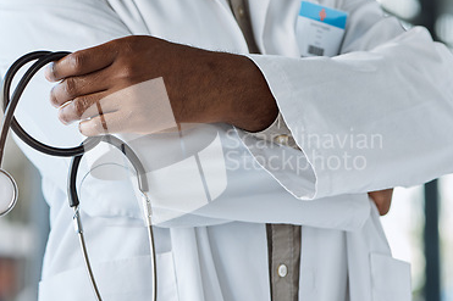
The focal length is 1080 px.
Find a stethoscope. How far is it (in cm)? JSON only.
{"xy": [4, 188], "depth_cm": 92.9}
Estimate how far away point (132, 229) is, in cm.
117.8
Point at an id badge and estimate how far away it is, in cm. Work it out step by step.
Location: (320, 29)
Opposite edges: (318, 4), (320, 55)
Apparent size = √((320 − 318)² + (55 − 4)²) = 51 px
Actual size ≈ 6.3 cm
Depth = focal length × actual size ÷ apparent size = 1080 × 6.3 ÷ 51 = 133.4 cm
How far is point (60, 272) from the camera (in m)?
1.200
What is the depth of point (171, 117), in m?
1.054
